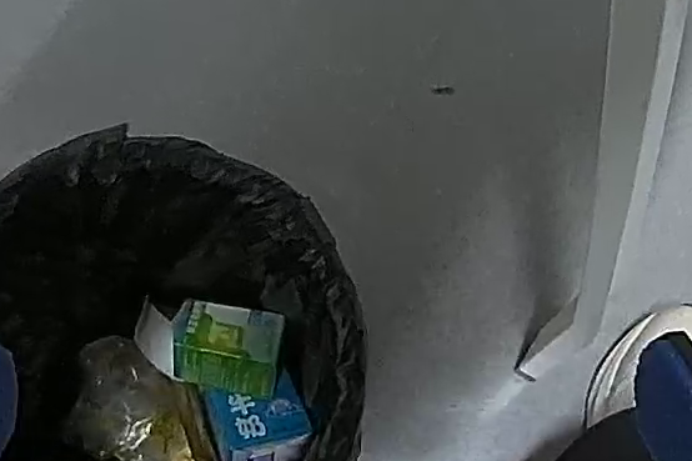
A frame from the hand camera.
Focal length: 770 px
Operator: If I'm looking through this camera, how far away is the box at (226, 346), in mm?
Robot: 521 mm.
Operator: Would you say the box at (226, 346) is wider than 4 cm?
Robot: Yes.
